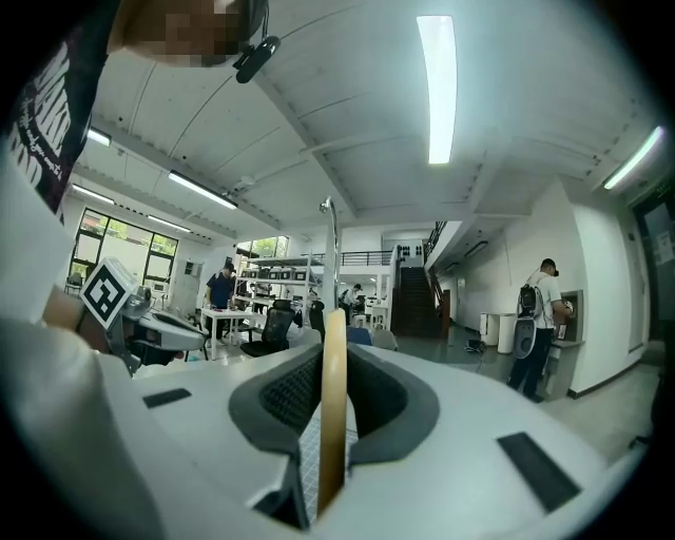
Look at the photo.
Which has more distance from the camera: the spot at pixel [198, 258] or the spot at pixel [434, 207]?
spot at pixel [198, 258]
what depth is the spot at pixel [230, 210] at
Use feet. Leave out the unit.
9.5
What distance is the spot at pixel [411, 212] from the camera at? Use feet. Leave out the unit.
7.9
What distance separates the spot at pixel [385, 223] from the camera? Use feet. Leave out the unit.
8.7
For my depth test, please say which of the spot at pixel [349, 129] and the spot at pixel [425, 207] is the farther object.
spot at pixel [425, 207]
